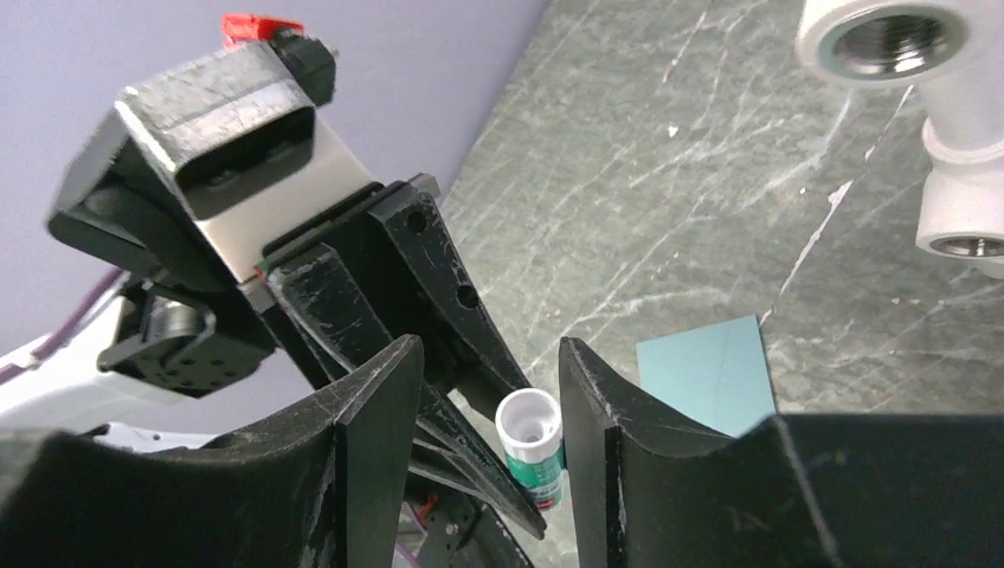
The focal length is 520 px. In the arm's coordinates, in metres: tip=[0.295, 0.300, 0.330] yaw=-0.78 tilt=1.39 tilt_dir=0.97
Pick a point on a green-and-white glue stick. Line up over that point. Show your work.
Green-and-white glue stick: pixel (528, 414)
Spot straight below the gripper: (828, 451)
Error right in the image ≈ -0.002 m
Error up in the image ≈ -0.017 m, ignoring height (the point only appears above the landing spot because of the viewpoint)
Image right, in the arm's axes = (cos(yaw), sin(yaw)) = (cos(-0.78), sin(-0.78)) = (0.711, -0.703)
Image up, in the arm's axes = (-sin(yaw), cos(yaw)) = (0.703, 0.711)
Move = error right × image right + error up × image up = -0.002 × (0.711, -0.703) + (-0.017) × (0.703, 0.711) = (-0.013, -0.011) m
New position = tip + move = (0.295, 0.300) + (-0.013, -0.011) = (0.282, 0.289) m
Length of the move = √((-0.013)² + (-0.011)²) = 0.017 m
Lined up already (within 0.02 m)? 0.017 < 0.02, so yes
